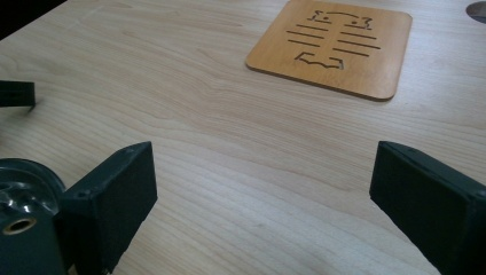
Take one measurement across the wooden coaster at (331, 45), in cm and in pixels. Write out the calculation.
Physical size ≈ 13.9 cm
Edge pixels: (268, 29), (403, 58)
Apparent size = √((403 − 268)² + (58 − 29)²) = 138 px
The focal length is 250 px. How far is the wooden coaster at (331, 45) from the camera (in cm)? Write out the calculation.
Distance from the camera = focal length × physical size ÷ apparent size = 250 × 13.9 ÷ 138 = 25.2 cm
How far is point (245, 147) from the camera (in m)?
0.197
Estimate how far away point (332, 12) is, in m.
0.288
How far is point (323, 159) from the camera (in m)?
0.183
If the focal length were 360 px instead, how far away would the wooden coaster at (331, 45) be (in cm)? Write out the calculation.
Distance from the camera = focal length × physical size ÷ apparent size = 360 × 13.9 ÷ 138 = 36.3 cm
